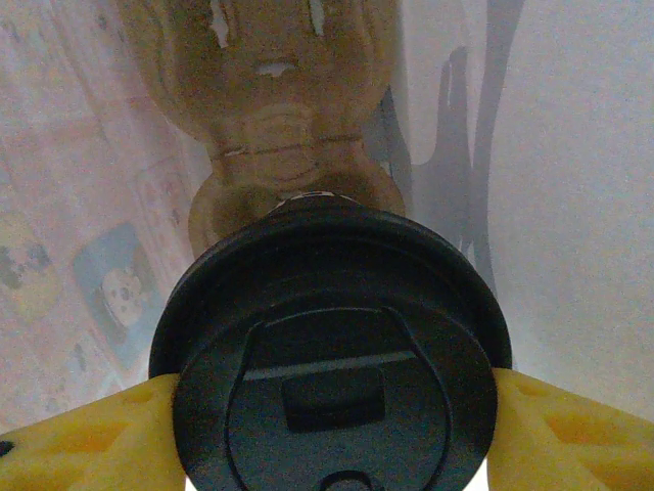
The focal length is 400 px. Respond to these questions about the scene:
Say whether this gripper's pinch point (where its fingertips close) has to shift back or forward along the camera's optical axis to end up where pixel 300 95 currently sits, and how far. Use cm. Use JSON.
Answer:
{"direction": "forward", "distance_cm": 5.9}

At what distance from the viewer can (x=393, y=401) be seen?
0.081 m

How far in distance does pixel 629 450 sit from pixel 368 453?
46mm

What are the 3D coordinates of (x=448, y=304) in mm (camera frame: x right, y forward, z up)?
(25, 84, -12)

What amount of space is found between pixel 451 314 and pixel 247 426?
0.153ft

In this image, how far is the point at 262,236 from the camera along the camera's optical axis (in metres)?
0.087

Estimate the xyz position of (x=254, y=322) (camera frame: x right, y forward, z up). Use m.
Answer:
(-0.014, 0.074, -0.014)

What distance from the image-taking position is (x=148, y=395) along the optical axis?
0.081 meters

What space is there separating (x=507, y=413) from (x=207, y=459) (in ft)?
0.200

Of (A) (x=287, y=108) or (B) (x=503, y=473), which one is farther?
(A) (x=287, y=108)

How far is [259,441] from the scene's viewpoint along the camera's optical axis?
0.081 meters

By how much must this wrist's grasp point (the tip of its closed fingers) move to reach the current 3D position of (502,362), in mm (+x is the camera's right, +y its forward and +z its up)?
(43, 7, 6)

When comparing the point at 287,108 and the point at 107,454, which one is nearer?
the point at 107,454

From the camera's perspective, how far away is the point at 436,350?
0.257 feet

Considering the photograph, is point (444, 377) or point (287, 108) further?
point (287, 108)

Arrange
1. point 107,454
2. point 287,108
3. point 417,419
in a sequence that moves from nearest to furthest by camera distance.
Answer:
point 107,454, point 417,419, point 287,108

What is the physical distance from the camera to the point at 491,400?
0.269 ft

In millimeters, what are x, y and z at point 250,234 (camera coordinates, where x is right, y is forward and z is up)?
(-17, 88, 2)

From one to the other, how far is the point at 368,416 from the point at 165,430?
41 millimetres

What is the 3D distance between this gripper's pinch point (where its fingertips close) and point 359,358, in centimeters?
2.2

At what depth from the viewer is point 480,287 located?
0.309 feet

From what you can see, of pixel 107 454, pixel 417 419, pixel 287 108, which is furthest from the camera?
pixel 287 108

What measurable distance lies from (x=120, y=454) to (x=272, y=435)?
1.12 inches

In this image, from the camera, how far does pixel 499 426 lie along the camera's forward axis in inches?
3.20

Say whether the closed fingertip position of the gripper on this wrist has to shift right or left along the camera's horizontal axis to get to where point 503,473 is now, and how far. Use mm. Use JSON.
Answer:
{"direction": "right", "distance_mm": 34}

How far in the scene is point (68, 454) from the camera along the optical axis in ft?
0.202

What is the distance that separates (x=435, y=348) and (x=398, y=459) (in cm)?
2.7
